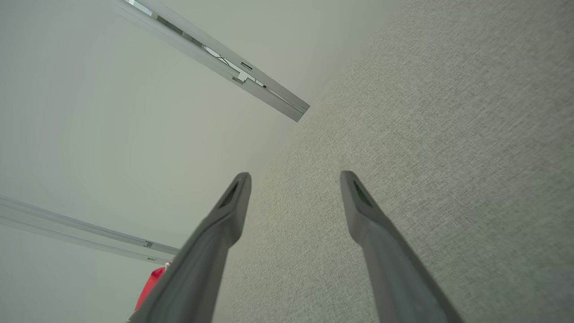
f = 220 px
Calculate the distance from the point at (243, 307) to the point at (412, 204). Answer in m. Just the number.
0.264
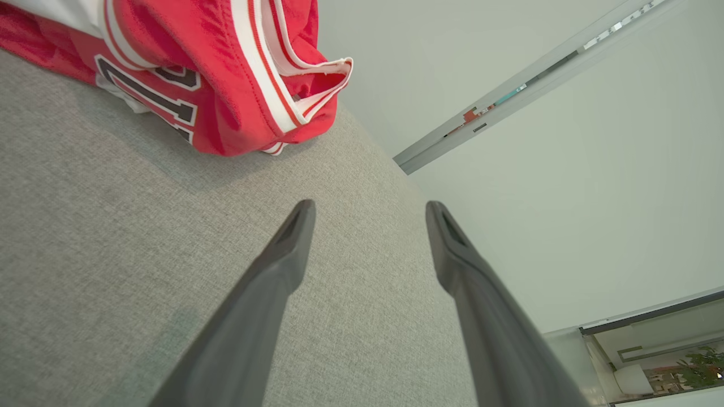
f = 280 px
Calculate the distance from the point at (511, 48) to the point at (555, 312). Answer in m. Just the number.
1.006
